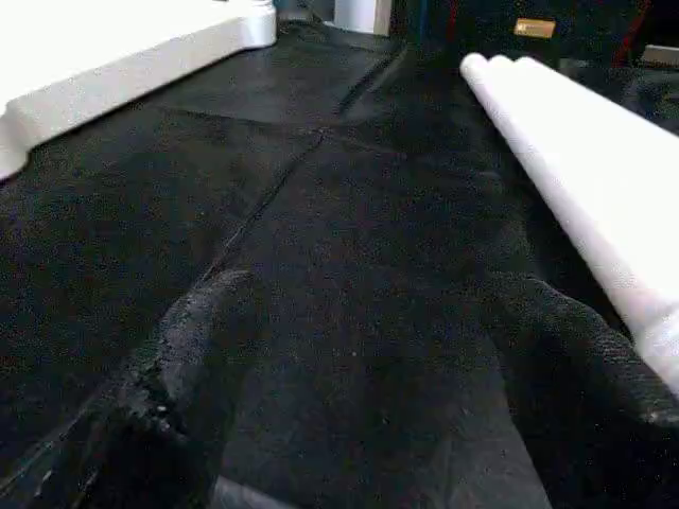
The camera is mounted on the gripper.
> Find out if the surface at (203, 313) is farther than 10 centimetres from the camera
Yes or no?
No.
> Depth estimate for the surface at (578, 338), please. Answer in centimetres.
7.6 centimetres.
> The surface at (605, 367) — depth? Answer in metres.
0.070 metres.
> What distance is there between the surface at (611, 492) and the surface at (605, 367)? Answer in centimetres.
1.9 centimetres.
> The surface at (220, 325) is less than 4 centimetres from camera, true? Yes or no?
No.
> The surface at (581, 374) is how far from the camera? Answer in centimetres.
7.2 centimetres.
